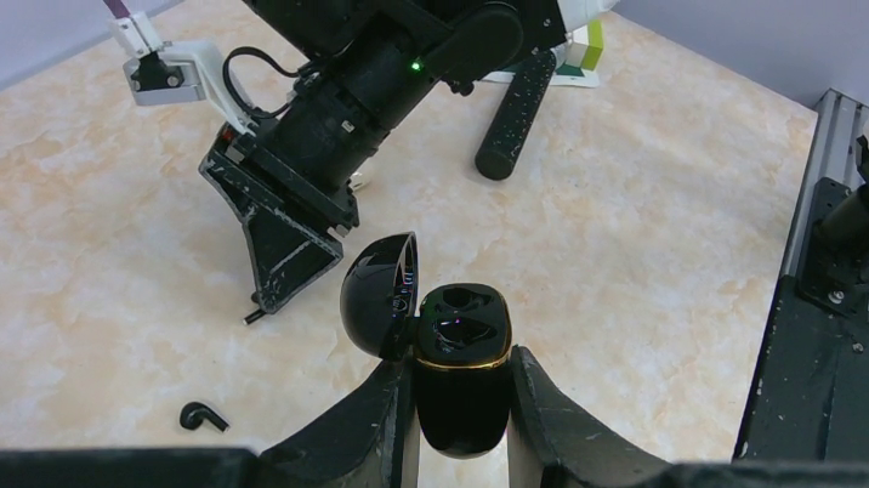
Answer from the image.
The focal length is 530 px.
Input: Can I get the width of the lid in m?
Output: 0.018 metres.
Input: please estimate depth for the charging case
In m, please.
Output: 0.110 metres.
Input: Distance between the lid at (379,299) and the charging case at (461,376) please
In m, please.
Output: 0.026 metres.
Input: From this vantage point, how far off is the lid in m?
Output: 0.119 metres.
